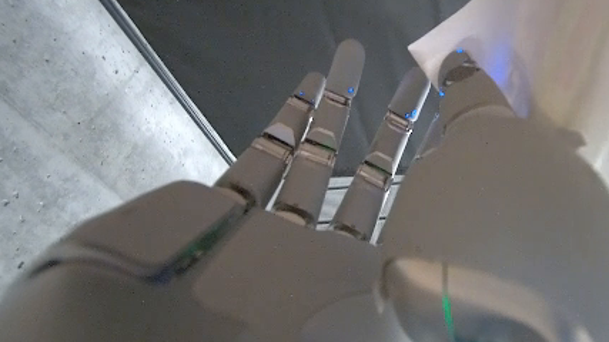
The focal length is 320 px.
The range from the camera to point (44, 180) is 0.622 m.
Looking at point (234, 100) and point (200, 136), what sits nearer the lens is point (234, 100).
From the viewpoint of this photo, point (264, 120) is 0.802 m away.
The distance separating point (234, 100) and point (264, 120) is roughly 0.079 m.
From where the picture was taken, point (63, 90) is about 0.653 m away.
